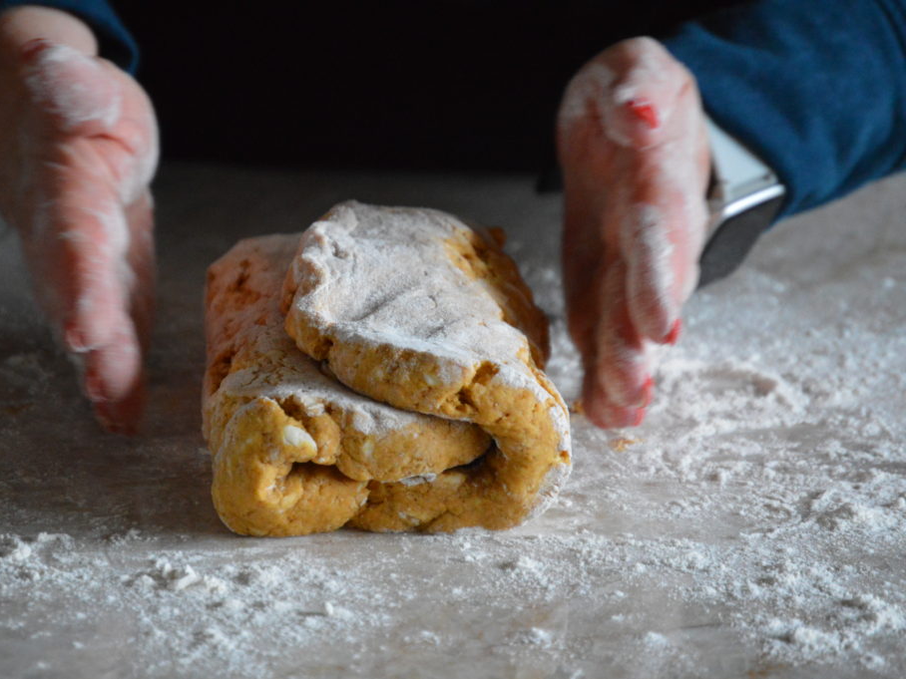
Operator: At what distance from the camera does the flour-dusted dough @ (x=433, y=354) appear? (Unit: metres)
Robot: 0.612
